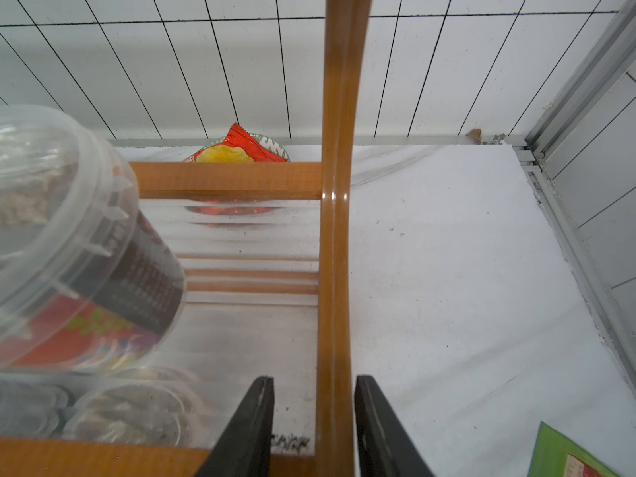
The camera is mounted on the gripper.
Ranking the red snack bag located at (x=240, y=148) and pixel (x=88, y=115) by distance from the camera, which comes out farther? Answer: Pixel (x=88, y=115)
Looking at this photo, what's the depth of pixel (x=414, y=265)? Report lengths in millimetres. Answer: 293 millimetres
Pixel (x=556, y=21) vs pixel (x=445, y=354): is the first one nearer the camera? Answer: No
Depth check: which is nearer the camera, pixel (x=273, y=72) or pixel (x=581, y=363)? Answer: Pixel (x=581, y=363)
Estimate how far from the lens pixel (x=508, y=101) is. Report lengths in millimetres. Answer: 366 millimetres
